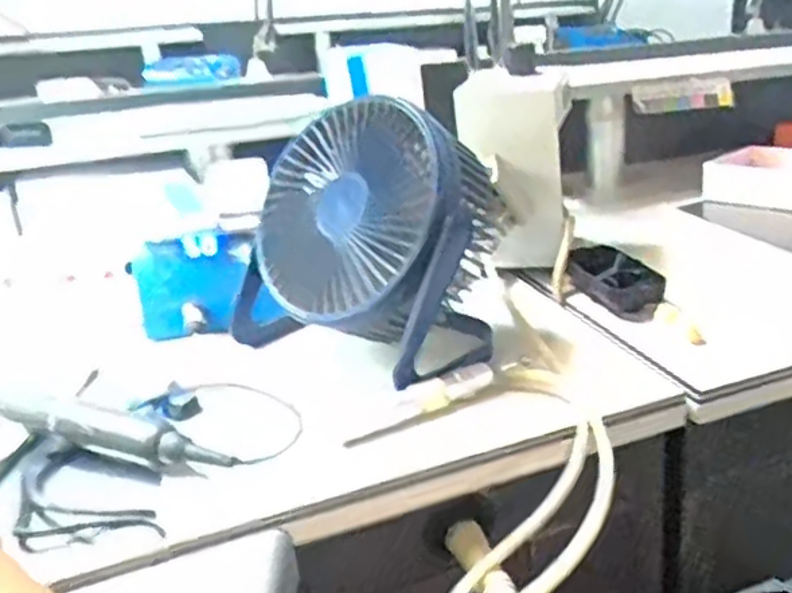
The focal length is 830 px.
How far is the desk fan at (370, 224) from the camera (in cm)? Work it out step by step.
Opposite edges: (398, 98), (398, 391)
Physical size ≈ 20.9 cm
Apparent size = 391 − 98 = 293 px
Depth = focal length × physical size ÷ apparent size = 830 × 20.9 ÷ 293 = 59.2 cm
